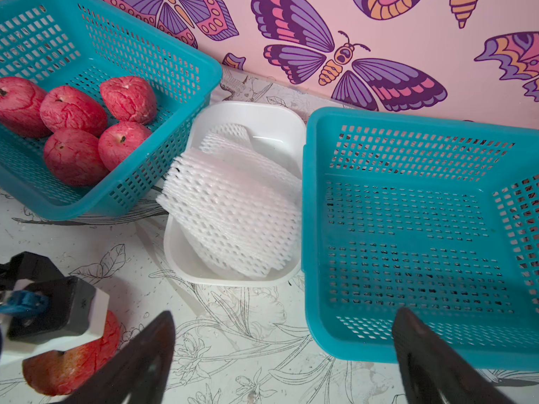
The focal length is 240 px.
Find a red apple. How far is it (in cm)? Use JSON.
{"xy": [12, 100], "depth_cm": 32.0}
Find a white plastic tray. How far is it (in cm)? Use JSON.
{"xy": [277, 129], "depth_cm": 38.5}
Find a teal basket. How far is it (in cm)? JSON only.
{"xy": [52, 37], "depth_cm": 40.3}
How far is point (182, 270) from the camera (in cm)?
25.1
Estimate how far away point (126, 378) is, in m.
0.07
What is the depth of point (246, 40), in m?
0.46
